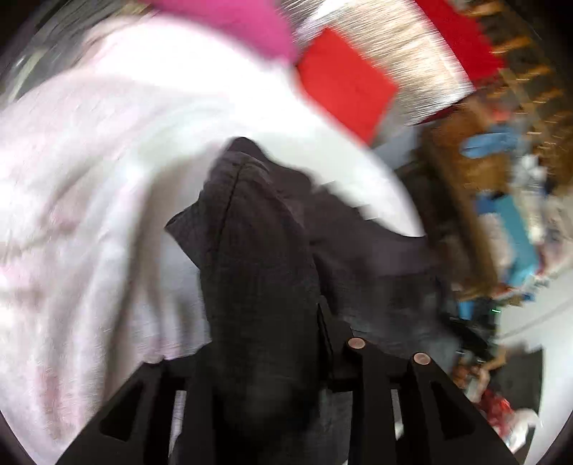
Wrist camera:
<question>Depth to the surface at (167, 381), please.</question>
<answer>6.1 cm</answer>
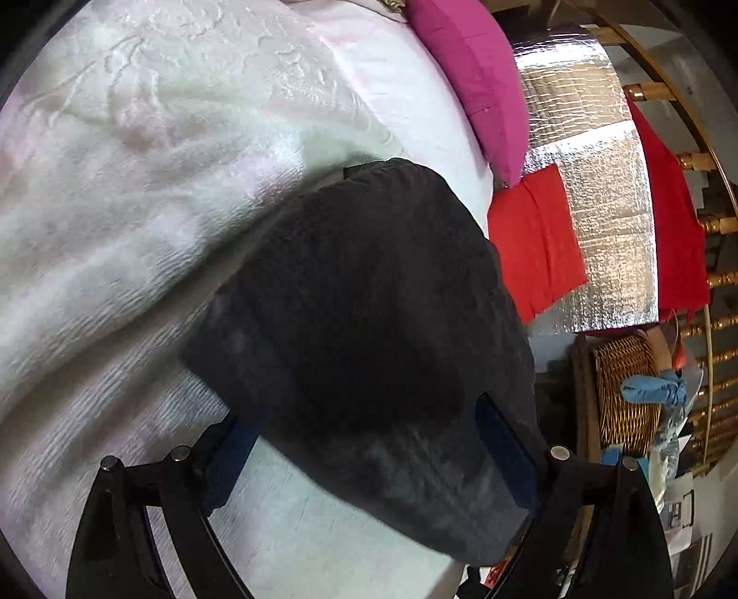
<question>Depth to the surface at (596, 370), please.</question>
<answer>67.7 cm</answer>
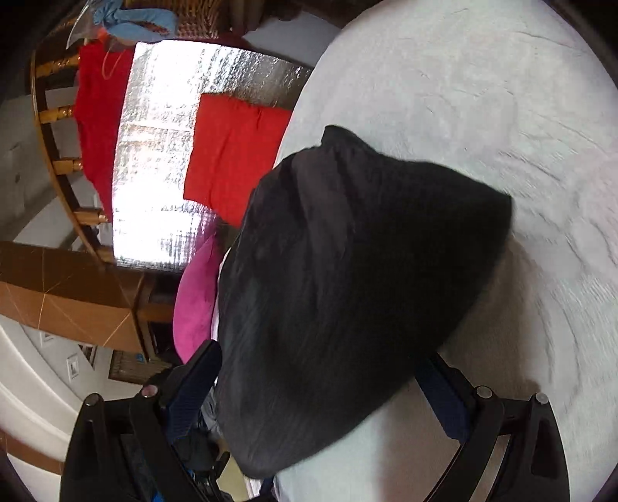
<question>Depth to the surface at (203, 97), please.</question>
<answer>56.5 cm</answer>
